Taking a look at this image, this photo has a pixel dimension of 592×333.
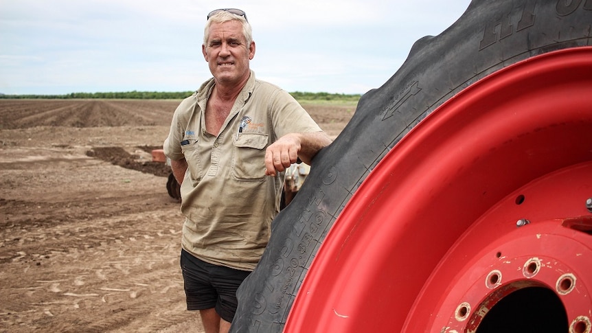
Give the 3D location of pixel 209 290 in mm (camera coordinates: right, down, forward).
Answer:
(-441, 627, 2836)

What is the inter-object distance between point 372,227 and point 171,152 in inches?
72.7

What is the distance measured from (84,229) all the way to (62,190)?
275 centimetres

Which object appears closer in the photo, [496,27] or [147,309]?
[496,27]

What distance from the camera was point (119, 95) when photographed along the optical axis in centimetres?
6462

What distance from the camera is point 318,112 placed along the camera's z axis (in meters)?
30.6

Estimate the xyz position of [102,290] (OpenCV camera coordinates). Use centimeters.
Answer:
(-159, 102, 459)

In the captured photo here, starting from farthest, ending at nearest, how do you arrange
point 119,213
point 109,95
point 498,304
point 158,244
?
point 109,95
point 119,213
point 158,244
point 498,304

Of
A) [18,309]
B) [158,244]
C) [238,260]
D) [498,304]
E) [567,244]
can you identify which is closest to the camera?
[567,244]

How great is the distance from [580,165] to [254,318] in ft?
2.92

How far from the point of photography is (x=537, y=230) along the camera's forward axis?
1.16 meters

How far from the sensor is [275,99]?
258cm

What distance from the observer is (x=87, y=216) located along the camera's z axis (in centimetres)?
708

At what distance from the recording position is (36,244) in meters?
5.83

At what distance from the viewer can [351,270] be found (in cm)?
137

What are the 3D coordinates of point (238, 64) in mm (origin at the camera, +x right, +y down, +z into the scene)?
(-265, -469, 2578)

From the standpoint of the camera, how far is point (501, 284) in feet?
3.85

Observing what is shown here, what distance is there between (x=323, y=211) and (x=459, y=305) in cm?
42

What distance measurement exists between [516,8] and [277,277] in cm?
89

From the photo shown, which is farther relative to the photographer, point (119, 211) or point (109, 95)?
point (109, 95)

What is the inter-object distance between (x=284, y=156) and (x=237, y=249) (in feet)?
2.95

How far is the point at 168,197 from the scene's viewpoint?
27.8 ft

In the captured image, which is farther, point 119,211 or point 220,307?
point 119,211
